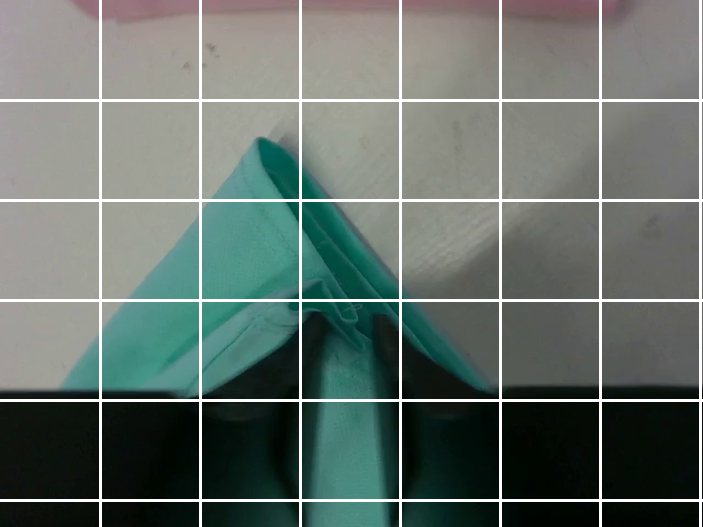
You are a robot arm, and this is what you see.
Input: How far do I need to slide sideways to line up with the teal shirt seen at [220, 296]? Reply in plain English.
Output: 2.2 inches left or so.
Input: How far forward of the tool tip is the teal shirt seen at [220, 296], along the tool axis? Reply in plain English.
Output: 1.3 inches more.
